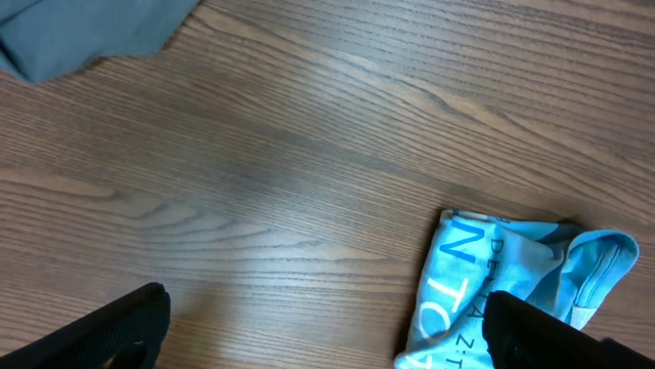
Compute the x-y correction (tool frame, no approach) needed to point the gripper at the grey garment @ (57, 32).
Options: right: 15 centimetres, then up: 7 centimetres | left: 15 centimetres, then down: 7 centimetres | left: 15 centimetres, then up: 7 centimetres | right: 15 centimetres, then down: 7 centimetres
left: 15 centimetres, then up: 7 centimetres

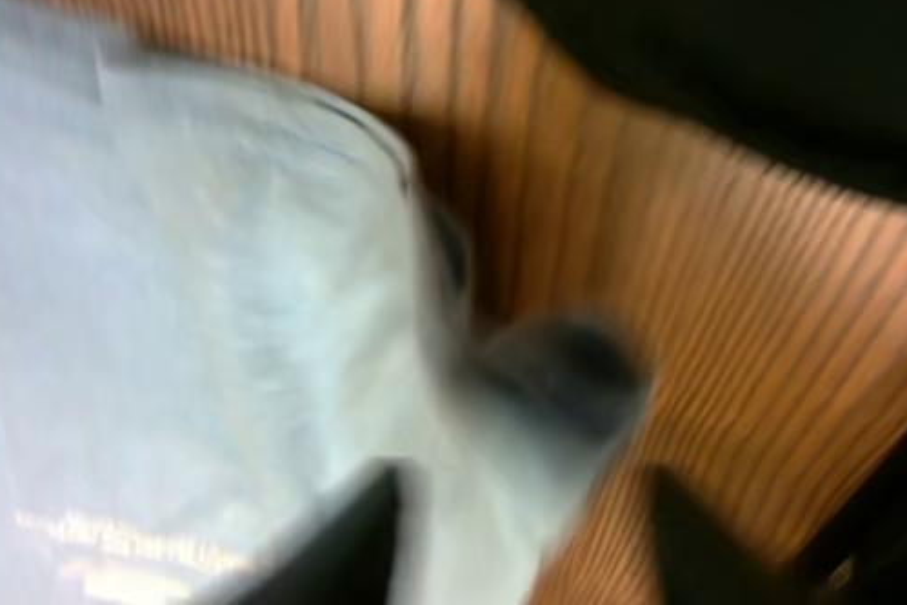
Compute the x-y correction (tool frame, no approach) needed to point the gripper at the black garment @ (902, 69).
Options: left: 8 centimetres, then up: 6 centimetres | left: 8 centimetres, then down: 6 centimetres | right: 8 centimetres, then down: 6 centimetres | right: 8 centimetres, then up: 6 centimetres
right: 8 centimetres, then up: 6 centimetres

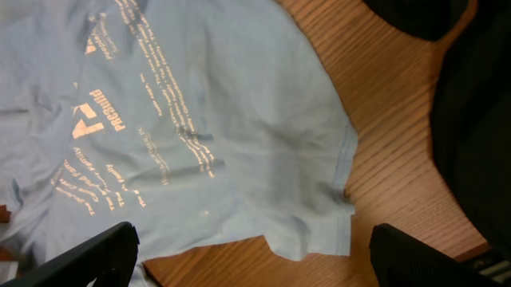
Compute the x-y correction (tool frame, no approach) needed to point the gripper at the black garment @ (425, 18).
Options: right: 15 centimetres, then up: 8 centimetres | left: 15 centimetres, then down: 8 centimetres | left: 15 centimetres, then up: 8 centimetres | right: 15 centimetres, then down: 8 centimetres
right: 15 centimetres, then up: 8 centimetres

